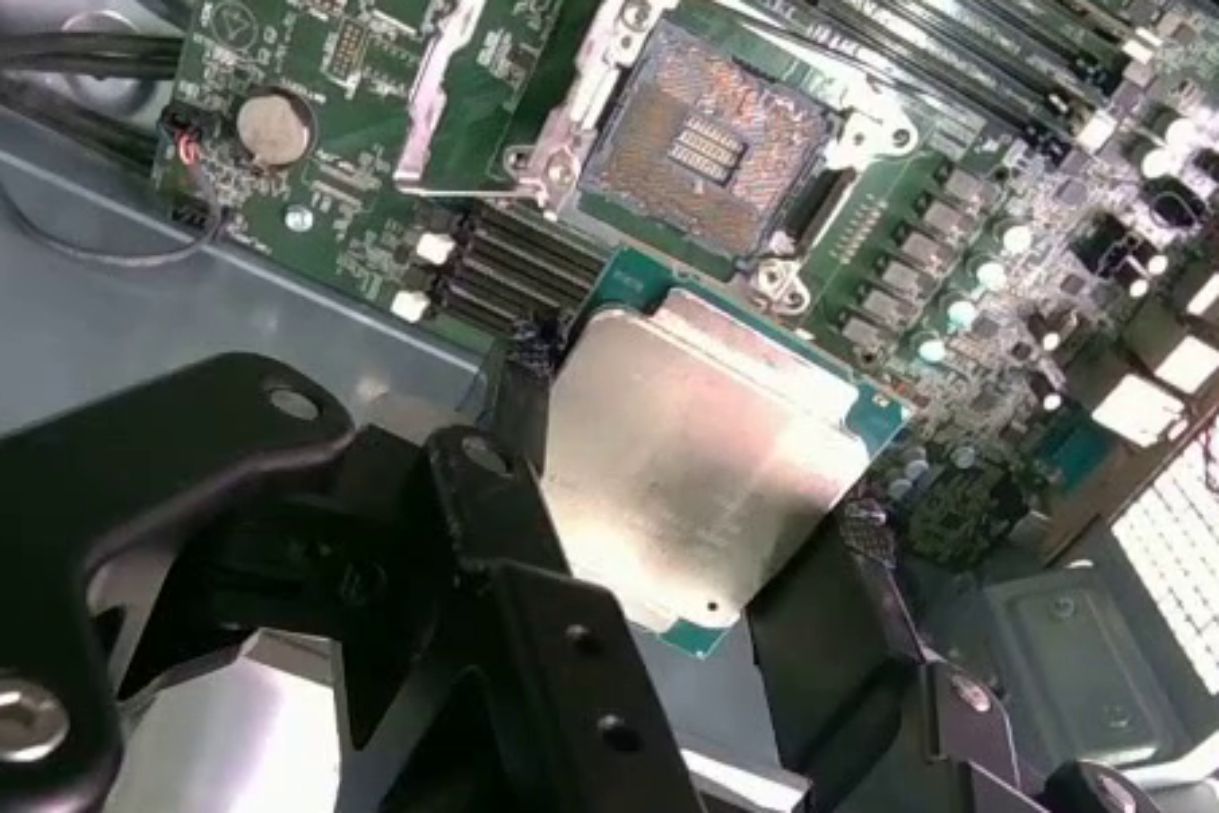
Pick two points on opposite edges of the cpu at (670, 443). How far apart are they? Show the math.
Physical span ≈ 4.1 cm
Opposite edges: (569, 360), (798, 548)
Apparent span = sqrt((798 - 569)^2 + (548 - 360)^2) = 296 px
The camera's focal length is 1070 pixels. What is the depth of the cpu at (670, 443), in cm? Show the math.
Distance = focal length * physical span / apparent span = 1070 * 4.1 / 296 = 14.8 cm
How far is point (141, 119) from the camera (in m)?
0.32
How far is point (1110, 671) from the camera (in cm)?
29.3
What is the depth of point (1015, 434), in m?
0.36
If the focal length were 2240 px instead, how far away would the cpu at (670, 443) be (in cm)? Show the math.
Distance = focal length * physical span / apparent span = 2240 * 4.1 / 296 = 31.0 cm
